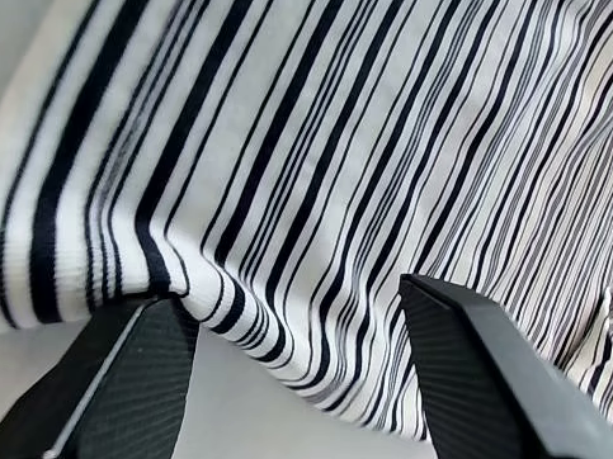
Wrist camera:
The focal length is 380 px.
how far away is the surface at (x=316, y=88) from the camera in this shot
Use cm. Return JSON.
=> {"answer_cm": 10.3}
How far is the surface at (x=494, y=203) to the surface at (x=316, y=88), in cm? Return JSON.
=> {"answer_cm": 10.4}
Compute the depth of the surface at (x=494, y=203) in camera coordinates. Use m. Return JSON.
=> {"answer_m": 0.167}
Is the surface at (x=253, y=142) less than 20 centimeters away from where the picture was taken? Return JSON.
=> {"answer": true}
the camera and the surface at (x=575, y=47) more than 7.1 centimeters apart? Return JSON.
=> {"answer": true}
